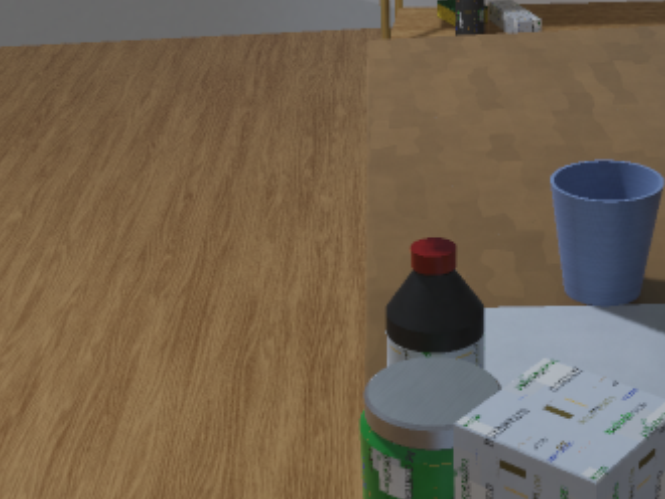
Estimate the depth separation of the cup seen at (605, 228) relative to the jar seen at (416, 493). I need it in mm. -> 364 mm.
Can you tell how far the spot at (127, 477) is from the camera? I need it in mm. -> 2415 mm.
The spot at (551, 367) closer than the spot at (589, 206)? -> Yes.
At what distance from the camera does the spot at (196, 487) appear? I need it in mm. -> 2374 mm.
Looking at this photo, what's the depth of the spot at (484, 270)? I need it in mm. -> 1122 mm.
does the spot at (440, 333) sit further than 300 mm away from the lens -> Yes.
